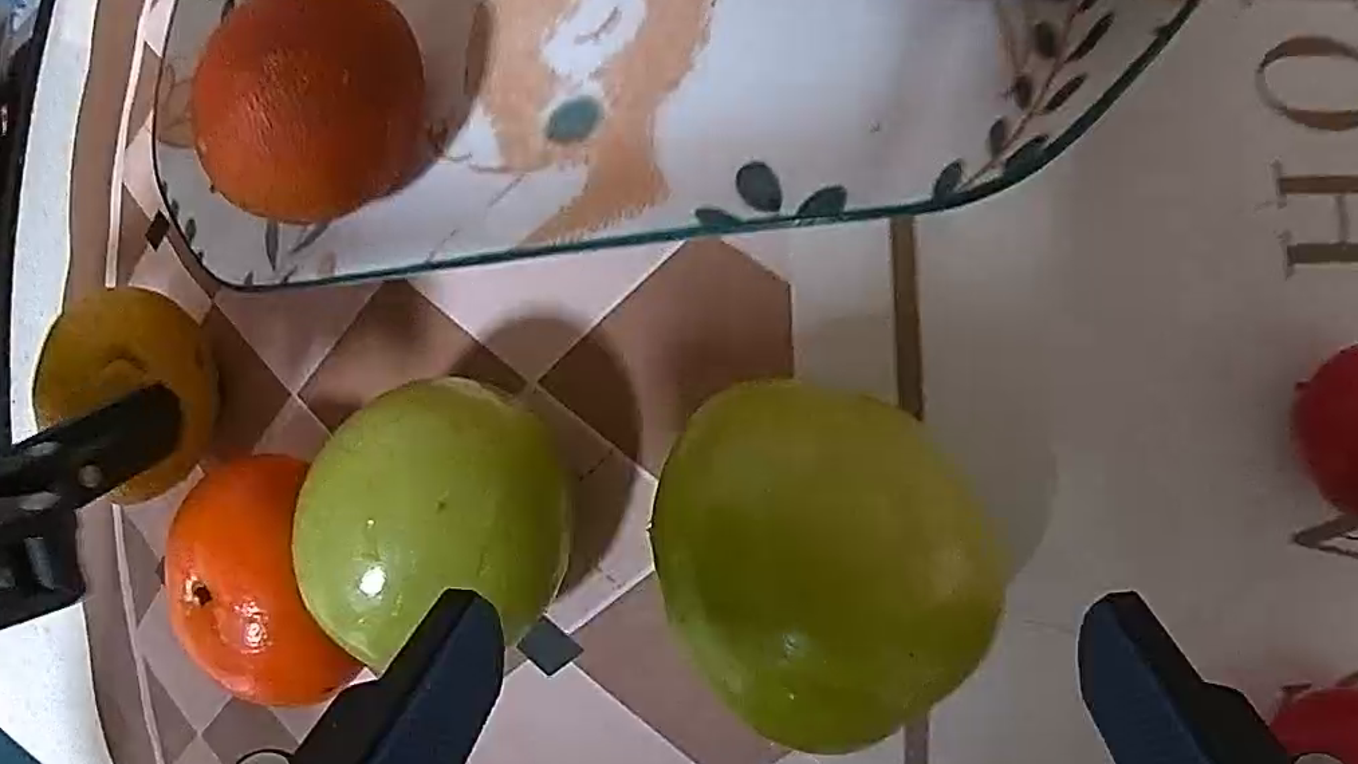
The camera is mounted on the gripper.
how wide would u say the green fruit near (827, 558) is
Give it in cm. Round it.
Approximately 5 centimeters

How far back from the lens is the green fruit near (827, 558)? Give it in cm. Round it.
Approximately 11 centimeters

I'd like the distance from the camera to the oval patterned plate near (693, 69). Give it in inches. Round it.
Approximately 6 inches

